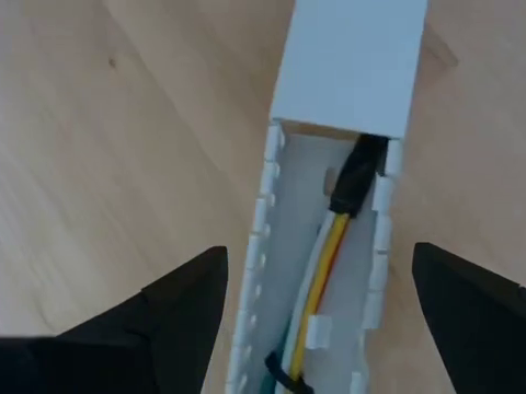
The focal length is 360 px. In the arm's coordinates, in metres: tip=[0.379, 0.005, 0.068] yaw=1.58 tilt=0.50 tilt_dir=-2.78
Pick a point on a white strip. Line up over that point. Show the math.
White strip: pixel (304, 289)
Spot straight below the gripper: (331, 255)
Offset right in the picture: about -0.013 m
Offset up in the picture: about -0.016 m
Picture right, in the arm's axes = (cos(yaw), sin(yaw)) = (cos(1.58), sin(1.58)) = (-0.009, 1.000)
Picture up, in the arm's axes = (-sin(yaw), cos(yaw)) = (-1.000, -0.009)
Move = offset right * picture right + offset up * picture up = -0.013 * (-0.009, 1.000) + (-0.016) * (-1.000, -0.009) = (0.016, -0.013) m
Target = tip + move = (0.379, 0.005) + (0.016, -0.013) = (0.395, -0.008) m
Length of the move = sqrt(0.016^2 + (-0.013)^2) = 0.021 m
Lined up before the move (within 0.02 m)? 0.021 >= 0.02, so no
